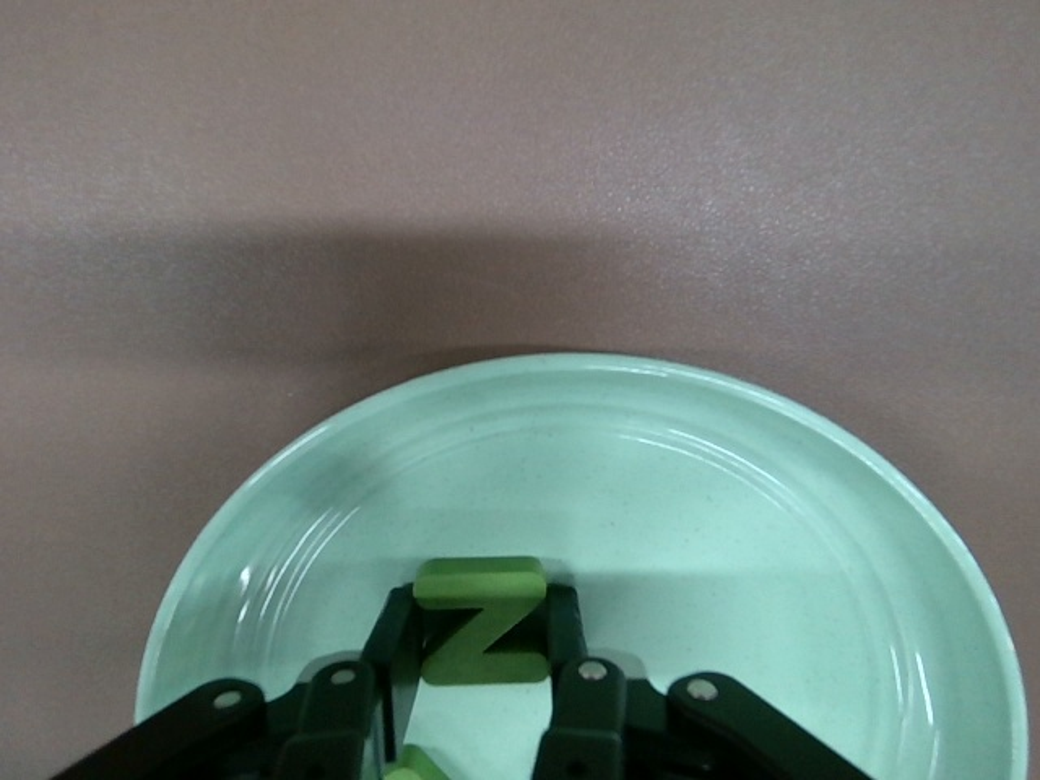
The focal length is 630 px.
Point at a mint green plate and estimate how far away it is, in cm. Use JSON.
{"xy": [732, 535], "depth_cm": 15.0}
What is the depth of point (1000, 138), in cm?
13.5
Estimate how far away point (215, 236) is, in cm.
14.4
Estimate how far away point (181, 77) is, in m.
0.137
